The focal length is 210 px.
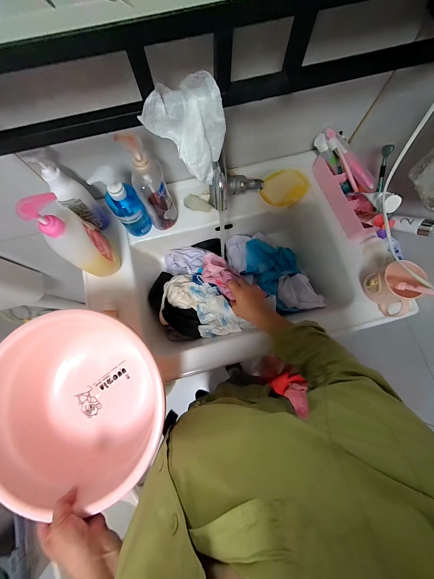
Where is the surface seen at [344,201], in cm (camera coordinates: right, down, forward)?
(31.7, -21.8, 51.7)

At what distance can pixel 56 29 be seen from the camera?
0.198m

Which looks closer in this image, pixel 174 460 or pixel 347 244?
pixel 174 460

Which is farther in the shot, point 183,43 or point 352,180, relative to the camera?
point 352,180

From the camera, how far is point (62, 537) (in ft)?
0.957

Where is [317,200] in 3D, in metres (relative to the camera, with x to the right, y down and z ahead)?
(0.281, -0.248, 0.582)

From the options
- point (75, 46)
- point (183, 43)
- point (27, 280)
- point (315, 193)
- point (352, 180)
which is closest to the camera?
point (75, 46)

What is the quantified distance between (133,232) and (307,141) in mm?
529

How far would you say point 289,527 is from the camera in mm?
150

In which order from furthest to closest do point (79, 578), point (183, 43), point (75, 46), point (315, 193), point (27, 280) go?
point (27, 280) → point (315, 193) → point (183, 43) → point (79, 578) → point (75, 46)

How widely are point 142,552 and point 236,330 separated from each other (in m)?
0.378

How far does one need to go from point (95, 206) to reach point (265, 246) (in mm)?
463

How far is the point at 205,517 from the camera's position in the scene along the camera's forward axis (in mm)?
199

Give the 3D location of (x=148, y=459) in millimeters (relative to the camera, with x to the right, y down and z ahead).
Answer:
(-112, 278, 340)

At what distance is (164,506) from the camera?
220mm

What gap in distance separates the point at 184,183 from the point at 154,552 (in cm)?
65.7

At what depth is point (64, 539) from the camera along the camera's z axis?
29.0 cm

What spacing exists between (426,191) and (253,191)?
350 millimetres

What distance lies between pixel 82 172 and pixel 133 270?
0.244 metres

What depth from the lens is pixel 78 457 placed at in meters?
0.413

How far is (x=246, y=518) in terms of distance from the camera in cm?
17.4

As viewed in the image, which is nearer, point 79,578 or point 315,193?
point 79,578

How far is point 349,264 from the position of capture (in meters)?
0.534
